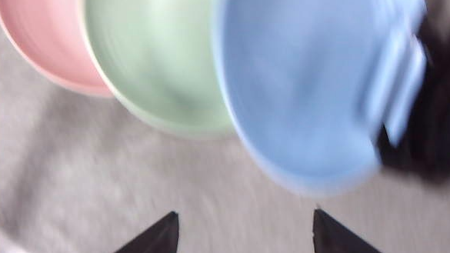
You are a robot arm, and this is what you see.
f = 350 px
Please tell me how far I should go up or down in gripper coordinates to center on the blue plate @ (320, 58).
3.4 cm up
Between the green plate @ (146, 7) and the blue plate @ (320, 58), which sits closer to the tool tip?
blue plate
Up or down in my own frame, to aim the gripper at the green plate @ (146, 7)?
up
